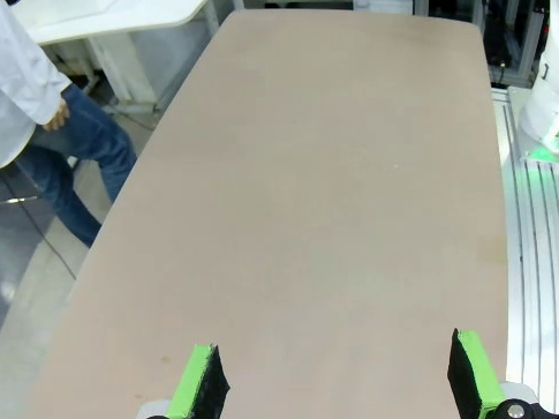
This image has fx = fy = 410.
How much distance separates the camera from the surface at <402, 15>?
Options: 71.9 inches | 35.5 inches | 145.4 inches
35.5 inches
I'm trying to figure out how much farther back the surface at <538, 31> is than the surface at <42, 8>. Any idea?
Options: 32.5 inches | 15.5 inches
15.5 inches
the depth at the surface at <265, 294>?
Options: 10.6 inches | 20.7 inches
20.7 inches
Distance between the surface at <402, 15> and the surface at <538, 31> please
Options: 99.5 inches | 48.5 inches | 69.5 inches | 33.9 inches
48.5 inches
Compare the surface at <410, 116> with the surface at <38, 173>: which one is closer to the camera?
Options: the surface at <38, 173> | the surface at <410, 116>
the surface at <410, 116>
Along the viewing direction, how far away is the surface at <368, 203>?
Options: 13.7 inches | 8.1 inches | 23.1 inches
23.1 inches
